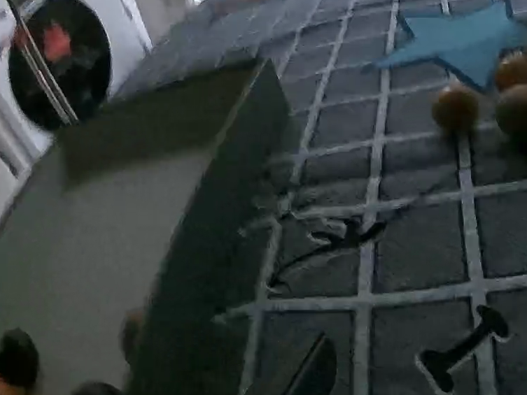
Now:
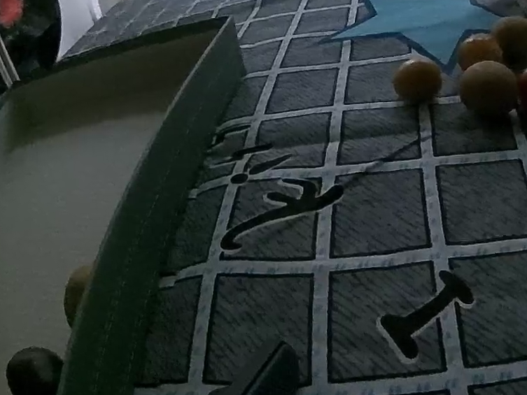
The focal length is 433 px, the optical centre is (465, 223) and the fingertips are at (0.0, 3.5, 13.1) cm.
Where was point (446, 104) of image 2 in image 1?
[484, 131]
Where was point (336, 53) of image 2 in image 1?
[376, 83]
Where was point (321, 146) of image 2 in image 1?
[363, 181]
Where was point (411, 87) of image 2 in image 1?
[449, 116]
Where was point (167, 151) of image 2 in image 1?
[214, 191]
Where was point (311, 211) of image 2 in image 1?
[354, 248]
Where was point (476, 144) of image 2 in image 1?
[515, 171]
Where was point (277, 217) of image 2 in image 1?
[321, 254]
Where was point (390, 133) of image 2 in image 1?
[429, 165]
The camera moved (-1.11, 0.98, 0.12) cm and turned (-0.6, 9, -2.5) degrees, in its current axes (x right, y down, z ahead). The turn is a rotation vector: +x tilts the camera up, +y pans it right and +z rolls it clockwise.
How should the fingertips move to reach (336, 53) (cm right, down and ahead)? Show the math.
Same point in image 1: (376, 83)
Lens distortion: too large to triangulate
Depth ≈ 22.4 cm
Right of the camera ≈ -7.2 cm
Down from the camera ≈ -9.6 cm
Offset = (right, down, depth) - fingertips = (-7.2, -9.6, 22.4) - (0.0, 3.5, 13.1) = (-7.2, -13.1, 9.3) cm
Between the fingers? no
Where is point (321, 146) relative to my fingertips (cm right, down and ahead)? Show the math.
Same point in image 1: (363, 181)
Lens distortion: too large to triangulate
Depth ≈ 17.3 cm
Right of the camera ≈ -6.0 cm
Down from the camera ≈ -3.2 cm
Offset = (right, down, depth) - fingertips = (-6.0, -3.2, 17.3) - (0.0, 3.5, 13.1) = (-6.0, -6.7, 4.2) cm
Between the fingers? no
